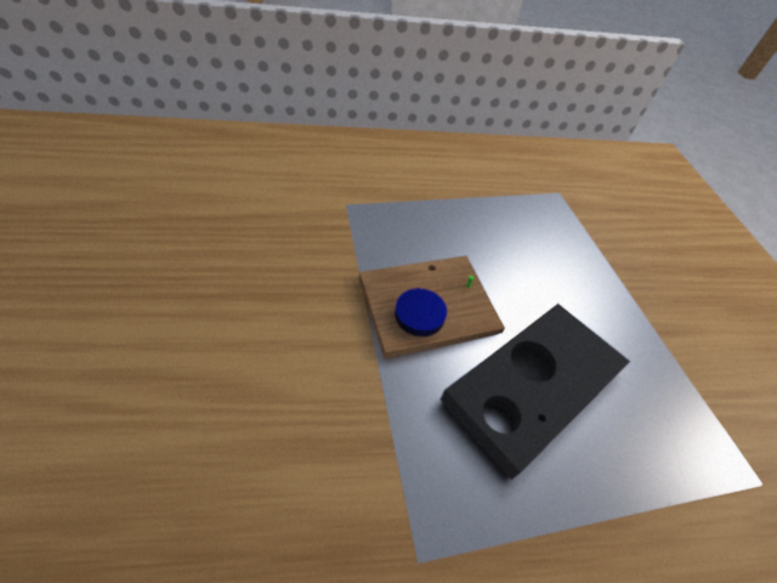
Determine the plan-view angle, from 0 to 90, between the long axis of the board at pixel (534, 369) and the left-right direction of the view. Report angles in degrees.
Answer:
Around 39°.
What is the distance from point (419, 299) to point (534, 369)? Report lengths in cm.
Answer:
Around 11.8 cm.
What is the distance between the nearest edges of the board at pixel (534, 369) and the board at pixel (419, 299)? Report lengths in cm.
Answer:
Around 1.2 cm.
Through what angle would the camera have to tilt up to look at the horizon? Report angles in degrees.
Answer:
Around 51°.
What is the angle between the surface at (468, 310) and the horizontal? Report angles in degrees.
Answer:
Around 0°.
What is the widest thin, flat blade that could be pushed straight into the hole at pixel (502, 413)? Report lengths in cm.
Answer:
Around 3.0 cm.
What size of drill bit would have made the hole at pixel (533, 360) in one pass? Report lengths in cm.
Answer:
Around 3.9 cm.
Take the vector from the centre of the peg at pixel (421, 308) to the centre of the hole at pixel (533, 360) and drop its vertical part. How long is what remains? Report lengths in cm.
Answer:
Around 10.4 cm.
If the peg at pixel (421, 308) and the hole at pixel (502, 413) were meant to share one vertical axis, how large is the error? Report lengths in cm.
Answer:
Around 11.1 cm.
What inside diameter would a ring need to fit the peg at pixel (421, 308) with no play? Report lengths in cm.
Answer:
Around 4.7 cm.
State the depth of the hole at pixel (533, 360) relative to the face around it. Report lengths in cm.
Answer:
Around 1.6 cm.
